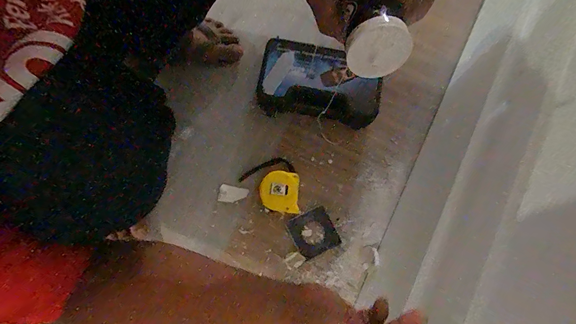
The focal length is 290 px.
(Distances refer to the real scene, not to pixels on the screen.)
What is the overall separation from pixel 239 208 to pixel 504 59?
0.606 m

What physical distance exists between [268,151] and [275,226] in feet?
0.504

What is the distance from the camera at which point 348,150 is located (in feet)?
2.012

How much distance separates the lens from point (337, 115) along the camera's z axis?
0.601m

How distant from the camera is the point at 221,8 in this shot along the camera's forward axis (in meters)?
0.645

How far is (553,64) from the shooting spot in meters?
0.511

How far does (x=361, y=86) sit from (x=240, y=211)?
0.348m

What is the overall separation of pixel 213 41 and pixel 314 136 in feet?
0.940

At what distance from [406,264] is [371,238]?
7.8 cm

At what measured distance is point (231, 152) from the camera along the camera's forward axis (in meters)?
0.606

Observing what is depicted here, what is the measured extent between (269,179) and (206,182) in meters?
0.132

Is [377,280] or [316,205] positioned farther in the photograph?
[316,205]

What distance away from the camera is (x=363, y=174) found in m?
0.610

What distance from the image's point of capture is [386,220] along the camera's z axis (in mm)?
590

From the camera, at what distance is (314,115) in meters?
0.600

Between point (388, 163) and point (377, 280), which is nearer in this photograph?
point (377, 280)

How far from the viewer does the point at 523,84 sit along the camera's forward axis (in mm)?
562

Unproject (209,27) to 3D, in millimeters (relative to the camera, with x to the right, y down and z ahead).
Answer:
(-165, -281, 612)

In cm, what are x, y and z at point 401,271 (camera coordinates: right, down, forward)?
(21.0, 20.3, 54.2)

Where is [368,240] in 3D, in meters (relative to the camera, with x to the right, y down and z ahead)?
(0.159, 0.155, 0.579)
